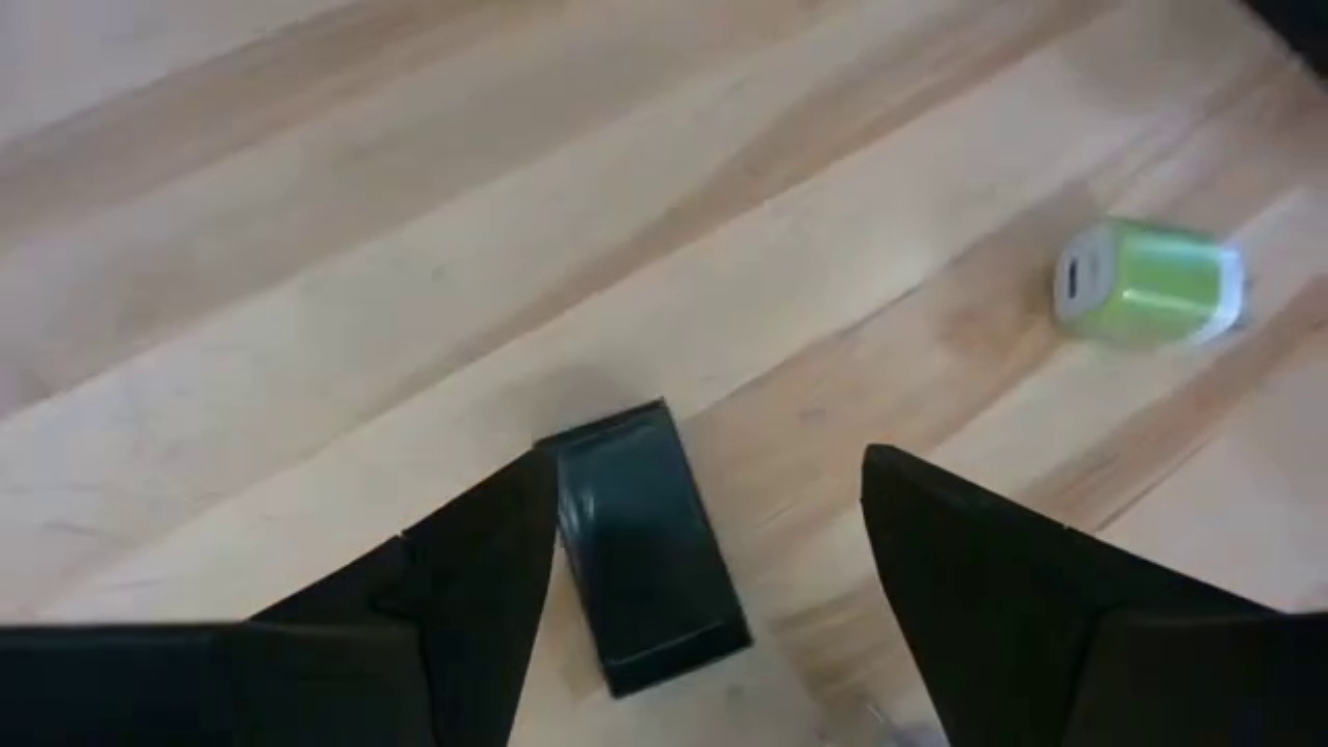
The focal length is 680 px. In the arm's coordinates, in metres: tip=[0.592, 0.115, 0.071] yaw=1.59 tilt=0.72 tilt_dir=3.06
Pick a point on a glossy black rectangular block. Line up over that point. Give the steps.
Glossy black rectangular block: at (638, 544)
Spot straight below the gripper: (684, 524)
Gap right in the image ≈ -0.011 m
Gap up in the image ≈ -0.005 m
Image right, in the arm's axes = (cos(yaw), sin(yaw)) = (cos(1.59), sin(1.59)) = (-0.019, 1.000)
Image up, in the arm's axes = (-sin(yaw), cos(yaw)) = (-1.000, -0.019)
Move = gap right × image right + gap up × image up = -0.011 × (-0.019, 1.000) + (-0.005) × (-1.000, -0.019) = (0.005, -0.011) m
Goal = tip + move = (0.592, 0.115) + (0.005, -0.011) = (0.597, 0.104) m
Length of the move = √(0.005² + (-0.011)²) = 0.012 m
Lined up to begin with (within 0.02 m)? 0.012 < 0.02, so yes
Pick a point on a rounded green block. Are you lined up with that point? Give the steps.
Rounded green block: at (1148, 281)
Spot straight below the gripper: (684, 524)
Gap right in the image ≈ 0.126 m
Gap up in the image ≈ 0.065 m
Image right, in the arm's axes = (cos(yaw), sin(yaw)) = (cos(1.59), sin(1.59)) = (-0.019, 1.000)
Image up, in the arm's axes = (-sin(yaw), cos(yaw)) = (-1.000, -0.019)
Move = gap right × image right + gap up × image up = 0.126 × (-0.019, 1.000) + 0.065 × (-1.000, -0.019) = (-0.067, 0.125) m
Goal = tip + move = (0.592, 0.115) + (-0.067, 0.125) = (0.525, 0.240) m
Length of the move = √((-0.067)² + 0.125²) = 0.142 m
Lined up (within 0.02 m)? 0.142 ≥ 0.02, so no
